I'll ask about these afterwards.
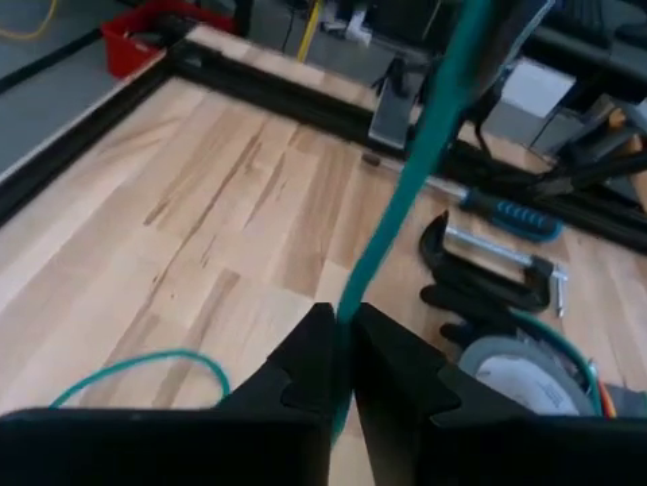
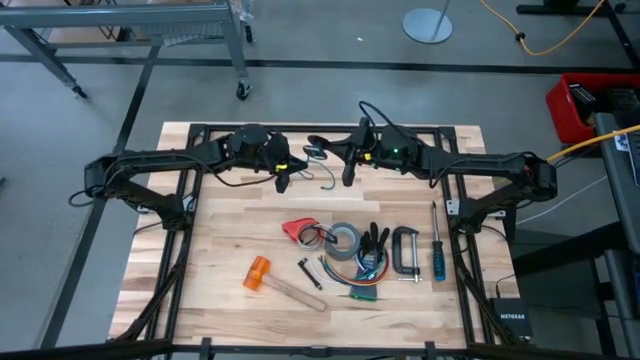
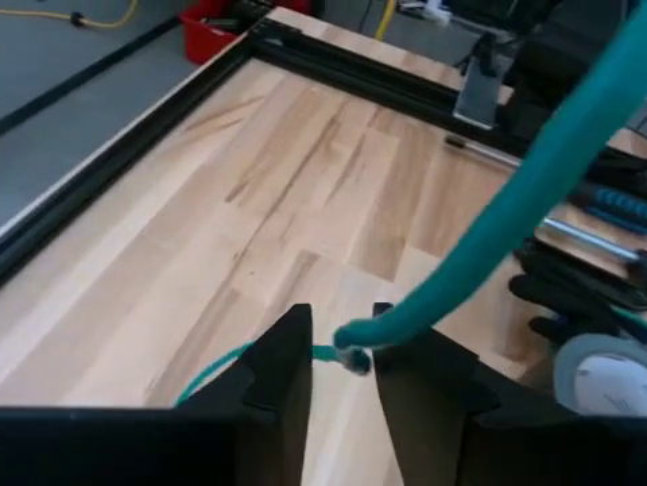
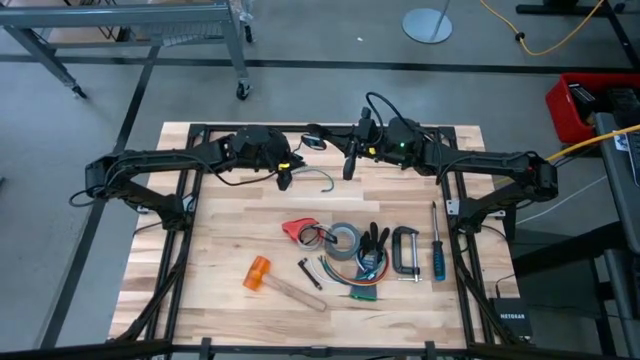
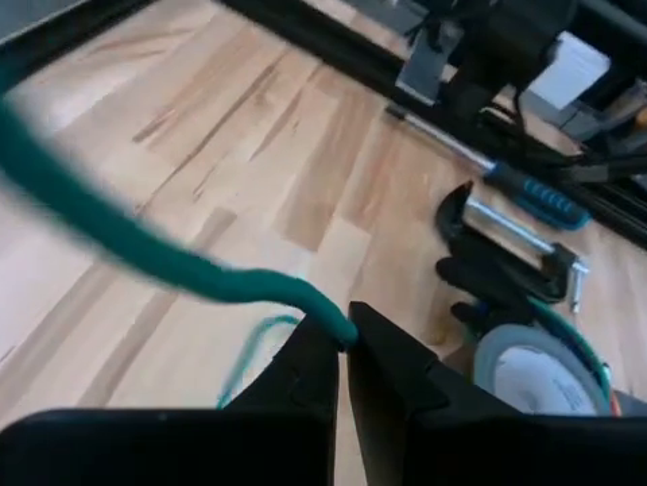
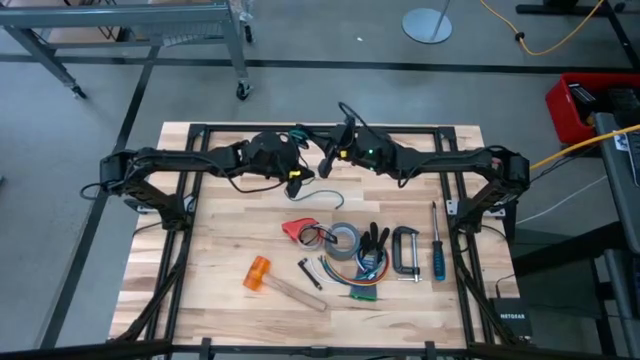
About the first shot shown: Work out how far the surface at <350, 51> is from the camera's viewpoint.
116.0 inches
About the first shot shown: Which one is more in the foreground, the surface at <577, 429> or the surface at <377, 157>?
The surface at <577, 429>
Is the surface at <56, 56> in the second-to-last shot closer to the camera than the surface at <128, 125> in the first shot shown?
Yes
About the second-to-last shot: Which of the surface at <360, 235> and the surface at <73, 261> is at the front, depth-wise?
The surface at <73, 261>
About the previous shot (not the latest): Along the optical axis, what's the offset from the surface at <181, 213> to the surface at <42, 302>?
-3.0 inches
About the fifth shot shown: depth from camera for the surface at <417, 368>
2.8 inches
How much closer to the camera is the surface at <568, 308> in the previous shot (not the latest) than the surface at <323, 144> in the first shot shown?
5.2 inches
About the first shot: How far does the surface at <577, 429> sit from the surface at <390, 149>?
22.6 inches
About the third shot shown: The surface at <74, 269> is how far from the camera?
12.9 inches
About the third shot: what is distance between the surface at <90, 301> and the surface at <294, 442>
11.8 inches
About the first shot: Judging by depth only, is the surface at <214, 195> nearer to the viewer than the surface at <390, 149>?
Yes
